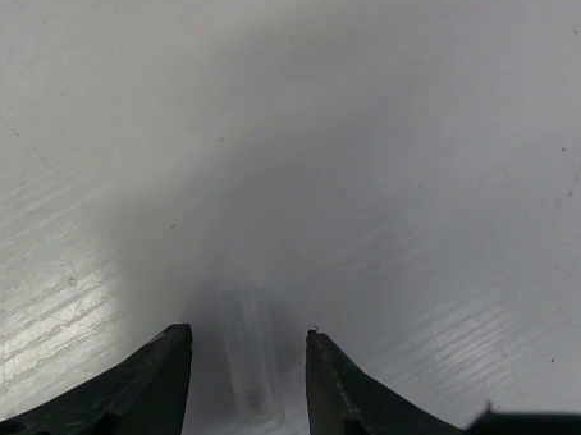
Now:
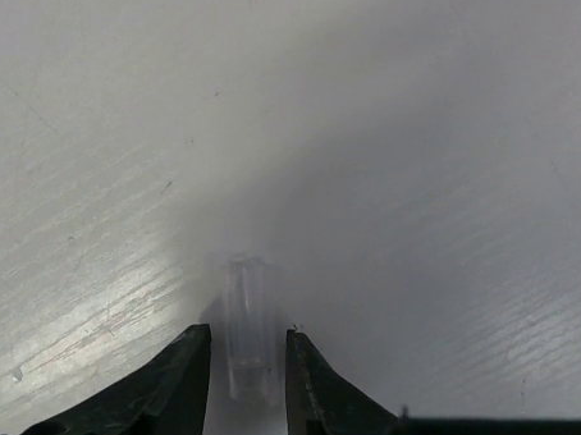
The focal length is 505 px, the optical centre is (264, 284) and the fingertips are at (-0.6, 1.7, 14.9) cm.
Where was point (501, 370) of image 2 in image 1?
[479, 397]
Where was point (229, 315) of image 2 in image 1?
[227, 337]
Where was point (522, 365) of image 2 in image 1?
[497, 392]
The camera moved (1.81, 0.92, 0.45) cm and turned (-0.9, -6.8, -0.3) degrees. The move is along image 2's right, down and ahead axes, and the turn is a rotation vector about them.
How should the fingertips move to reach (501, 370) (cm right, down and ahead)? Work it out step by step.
Match in image 1: (479, 397)
Lens distortion: small
Without the rotation = (479, 397) rotated by (0.9, 6.8, 0.3) degrees = (552, 397)
Shift in x = 552 − 501 = 51 px
Pixels from centre = 552 − 264 = 288 px
Depth = (focal length × move right − pixels from centre × move ahead) / shift = (505 × 1.81 − 288 × 0.45) / 51 = (914.05 − 129.6) / 51 = 784.45 / 51 = 15.4 cm
Right of the camera = (x − centre x) × depth / focal length = (501 − 264) × 15.4 / 505 = 7.2 cm
Down from the camera = (y − centre y) × depth / focal length = (370 − 284) × 15.4 / 505 = 2.6 cm
Offset = (right, down, depth) − fingertips = (7.2, 2.6, 15.4) − (-0.6, 1.7, 14.9) = (7.8, 0.9, 0.5) cm
If I closed now, would that point be between the fingertips? no
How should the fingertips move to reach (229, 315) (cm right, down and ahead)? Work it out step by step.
Match in image 1: (227, 337)
Lens distortion: small
Without the rotation = (227, 337) rotated by (0.9, 6.8, 0.3) degrees = (287, 329)
Shift in x = 287 − 229 = 58 px
Pixels from centre = 287 − 264 = 23 px
Depth = (focal length × move right − pixels from centre × move ahead) / shift = (505 × 1.81 − 23 × 0.45) / 58 = (914.05 − 10.35) / 58 = 903.7 / 58 = 15.6 cm
Right of the camera = (x − centre x) × depth / focal length = (229 − 264) × 15.6 / 505 = -1.1 cm
Down from the camera = (y − centre y) × depth / focal length = (315 − 284) × 15.6 / 505 = 1.0 cm
Offset = (right, down, depth) − fingertips = (-1.1, 1.0, 15.6) − (-0.6, 1.7, 14.9) = (-0.5, -0.7, 0.7) cm
If I closed now, would that point be between the fingertips? maybe
